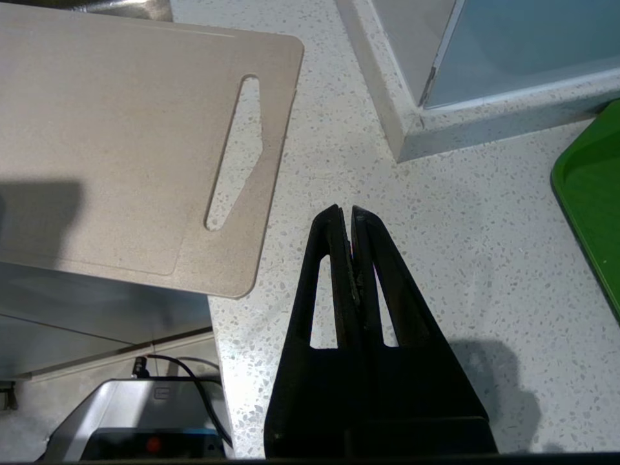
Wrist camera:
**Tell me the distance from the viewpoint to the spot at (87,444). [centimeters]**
Roughly 90.9 centimeters from the viewpoint.

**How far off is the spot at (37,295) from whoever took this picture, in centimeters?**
Approximately 56.1 centimeters.

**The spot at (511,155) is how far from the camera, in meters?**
I'd say 0.351 meters.

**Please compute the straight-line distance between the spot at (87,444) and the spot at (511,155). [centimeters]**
Roughly 102.6 centimeters in a straight line.

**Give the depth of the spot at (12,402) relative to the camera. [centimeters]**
About 109.2 centimeters.

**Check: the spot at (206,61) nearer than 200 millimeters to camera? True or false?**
false

